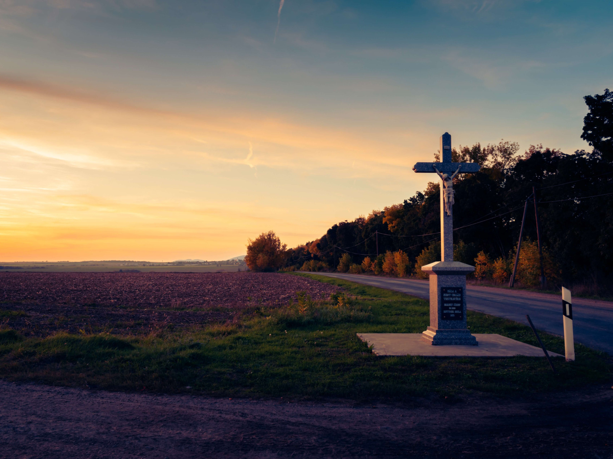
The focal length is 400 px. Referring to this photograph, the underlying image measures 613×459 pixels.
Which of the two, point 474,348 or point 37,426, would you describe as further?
point 474,348

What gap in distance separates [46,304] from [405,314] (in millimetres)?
18031

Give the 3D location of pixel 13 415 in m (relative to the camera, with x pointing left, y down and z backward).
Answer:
(3.70, 2.35, -5.03)

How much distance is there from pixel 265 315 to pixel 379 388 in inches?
364

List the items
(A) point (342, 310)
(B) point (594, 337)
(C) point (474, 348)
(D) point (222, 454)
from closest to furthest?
(D) point (222, 454), (C) point (474, 348), (B) point (594, 337), (A) point (342, 310)

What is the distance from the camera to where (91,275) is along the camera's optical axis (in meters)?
66.2

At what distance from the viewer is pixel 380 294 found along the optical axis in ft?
80.5

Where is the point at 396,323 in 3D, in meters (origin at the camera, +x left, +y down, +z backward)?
(-2.96, 3.08, -12.96)

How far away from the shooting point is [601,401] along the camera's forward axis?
5.74m

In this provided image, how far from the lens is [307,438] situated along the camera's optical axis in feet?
14.3

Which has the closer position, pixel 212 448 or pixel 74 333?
pixel 212 448

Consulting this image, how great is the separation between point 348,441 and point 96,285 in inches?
1561

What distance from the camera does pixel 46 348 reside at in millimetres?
8427

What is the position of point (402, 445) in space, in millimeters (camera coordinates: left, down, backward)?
(-1015, 2297, -4196)

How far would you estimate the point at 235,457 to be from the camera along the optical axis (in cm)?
388

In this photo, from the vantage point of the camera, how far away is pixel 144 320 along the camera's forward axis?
49.0 feet

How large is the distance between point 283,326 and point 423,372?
5.96m

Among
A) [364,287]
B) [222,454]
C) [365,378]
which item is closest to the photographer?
[222,454]

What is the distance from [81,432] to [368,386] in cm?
392

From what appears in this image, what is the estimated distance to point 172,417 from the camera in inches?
196

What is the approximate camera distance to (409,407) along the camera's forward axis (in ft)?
17.7

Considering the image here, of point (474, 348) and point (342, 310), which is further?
point (342, 310)

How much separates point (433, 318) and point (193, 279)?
47106mm
